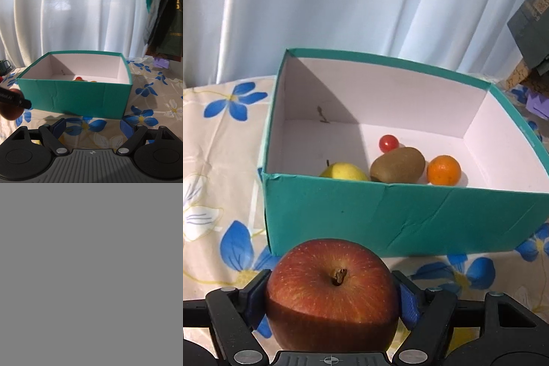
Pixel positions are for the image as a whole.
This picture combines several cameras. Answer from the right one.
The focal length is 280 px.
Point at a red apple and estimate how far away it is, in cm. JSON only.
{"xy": [331, 291], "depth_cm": 10.0}
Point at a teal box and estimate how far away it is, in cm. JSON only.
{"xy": [404, 216], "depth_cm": 20.1}
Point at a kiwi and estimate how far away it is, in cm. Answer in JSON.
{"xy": [397, 165], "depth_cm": 28.9}
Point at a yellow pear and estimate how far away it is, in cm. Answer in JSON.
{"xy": [345, 171], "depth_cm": 24.5}
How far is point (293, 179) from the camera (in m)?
0.166
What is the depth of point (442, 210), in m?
0.198
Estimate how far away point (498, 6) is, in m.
0.382
